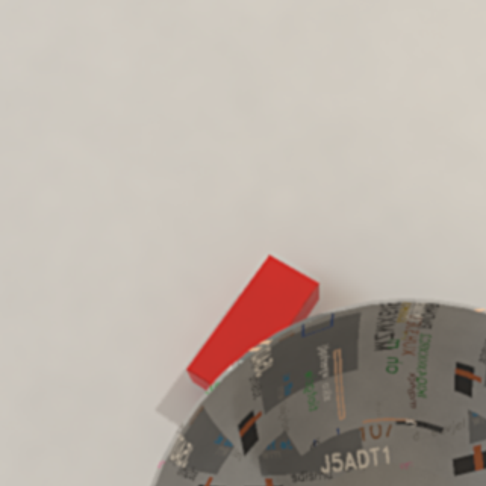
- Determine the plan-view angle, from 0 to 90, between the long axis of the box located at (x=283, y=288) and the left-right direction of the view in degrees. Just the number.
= 55
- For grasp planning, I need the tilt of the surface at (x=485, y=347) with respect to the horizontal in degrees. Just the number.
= 82
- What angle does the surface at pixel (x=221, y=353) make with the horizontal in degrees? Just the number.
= 0
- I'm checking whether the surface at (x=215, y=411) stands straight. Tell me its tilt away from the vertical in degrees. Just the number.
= 5
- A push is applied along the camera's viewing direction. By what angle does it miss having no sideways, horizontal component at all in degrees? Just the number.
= 28
